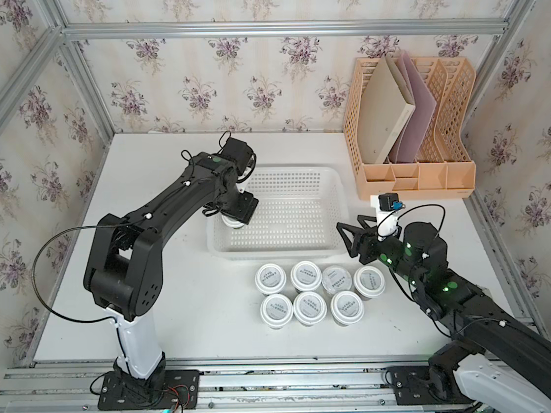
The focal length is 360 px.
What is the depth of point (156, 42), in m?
1.030
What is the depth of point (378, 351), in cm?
80.3
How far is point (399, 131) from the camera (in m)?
0.934
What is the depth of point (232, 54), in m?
1.065
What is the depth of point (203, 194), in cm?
60.9
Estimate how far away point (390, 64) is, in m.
0.995
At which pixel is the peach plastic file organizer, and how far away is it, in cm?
(404, 118), 90.1 cm
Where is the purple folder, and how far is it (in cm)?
(405, 150), 106.5 cm
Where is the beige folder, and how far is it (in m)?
(384, 99), 1.013 m
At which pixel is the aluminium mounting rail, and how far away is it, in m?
(467, 393), 0.622 m
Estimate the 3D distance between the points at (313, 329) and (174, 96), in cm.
80.7
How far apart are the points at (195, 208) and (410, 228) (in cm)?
37.6
